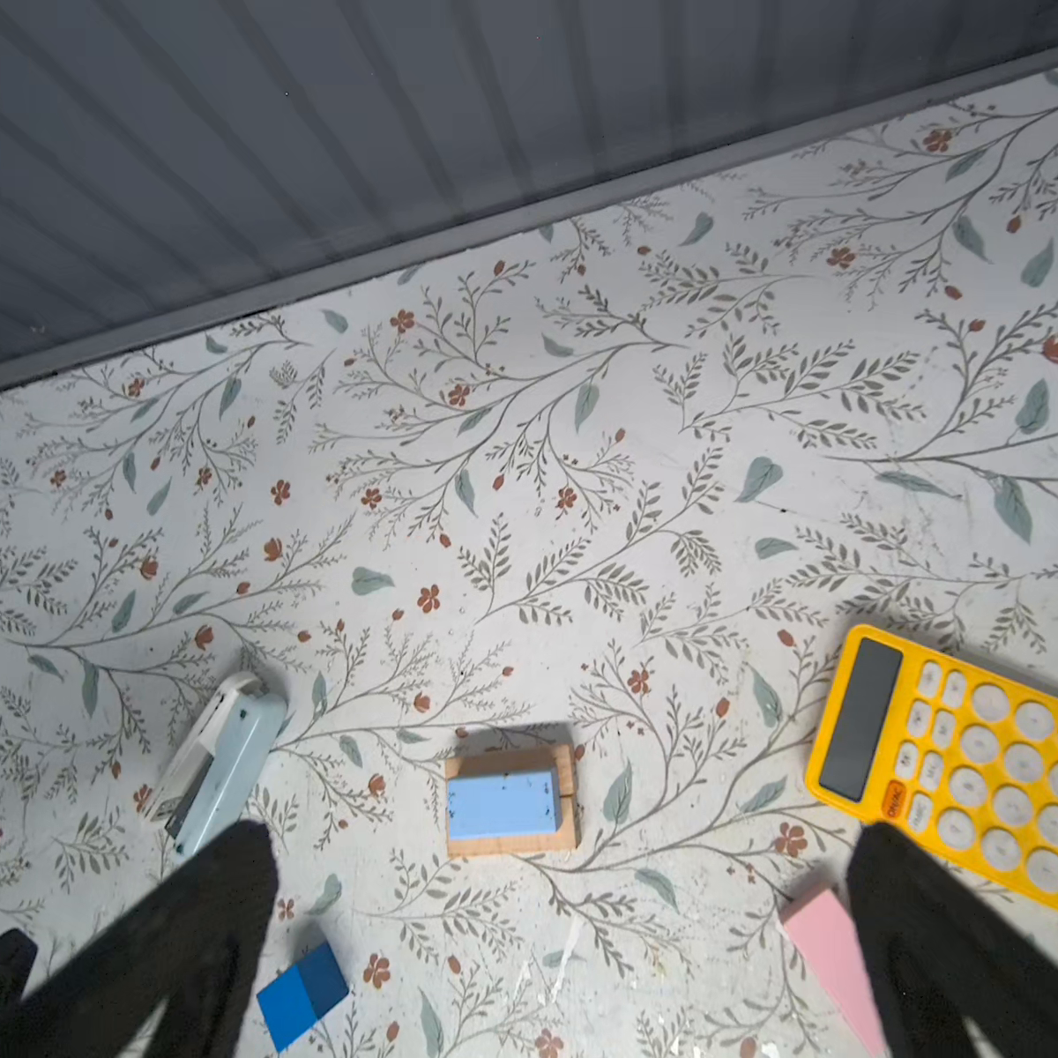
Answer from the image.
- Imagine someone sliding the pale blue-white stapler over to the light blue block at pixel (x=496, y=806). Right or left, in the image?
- right
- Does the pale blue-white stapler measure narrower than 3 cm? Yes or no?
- no
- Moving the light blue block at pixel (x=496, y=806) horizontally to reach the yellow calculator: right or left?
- right
